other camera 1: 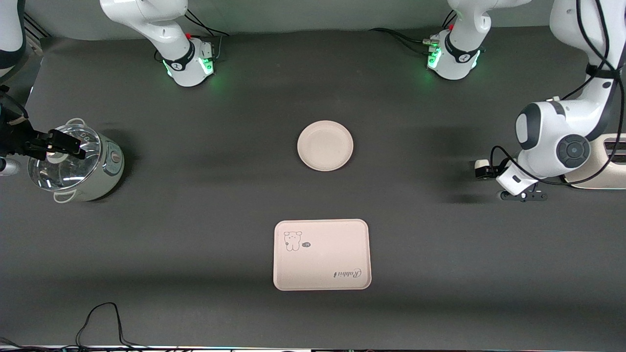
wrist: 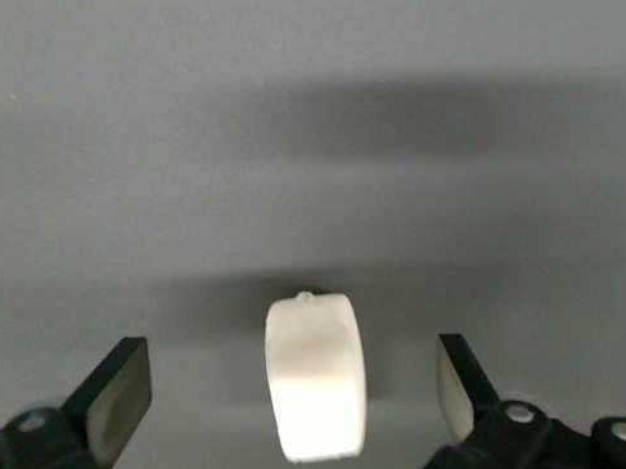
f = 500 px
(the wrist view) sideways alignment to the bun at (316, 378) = right by 0.7 cm
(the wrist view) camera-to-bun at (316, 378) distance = 17.7 cm
